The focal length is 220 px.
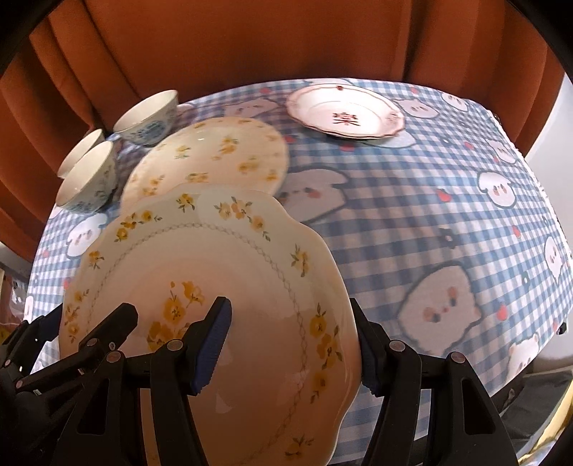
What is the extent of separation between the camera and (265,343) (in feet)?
0.374

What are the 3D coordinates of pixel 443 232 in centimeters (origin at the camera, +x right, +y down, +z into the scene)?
(17.4, -1.5, 19.7)

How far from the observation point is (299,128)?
28.9cm

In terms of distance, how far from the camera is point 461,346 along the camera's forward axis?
0.468 ft

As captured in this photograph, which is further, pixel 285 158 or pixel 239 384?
pixel 285 158

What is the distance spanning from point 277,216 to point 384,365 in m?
0.089

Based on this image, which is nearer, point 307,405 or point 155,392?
point 155,392

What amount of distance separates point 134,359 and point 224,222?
98 millimetres

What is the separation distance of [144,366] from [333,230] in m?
0.187

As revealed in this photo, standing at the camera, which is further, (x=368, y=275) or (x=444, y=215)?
(x=444, y=215)

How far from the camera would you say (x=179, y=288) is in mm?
136

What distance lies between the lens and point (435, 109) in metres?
0.326

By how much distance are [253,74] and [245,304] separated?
456mm

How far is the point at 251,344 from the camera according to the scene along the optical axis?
0.381 ft

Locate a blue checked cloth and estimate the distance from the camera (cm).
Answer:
(411, 215), 21.0 cm

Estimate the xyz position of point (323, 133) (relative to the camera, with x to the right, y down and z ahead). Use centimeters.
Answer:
(5.4, -15.8, 27.9)

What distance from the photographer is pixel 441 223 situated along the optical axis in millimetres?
202

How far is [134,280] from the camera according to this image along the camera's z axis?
0.139m
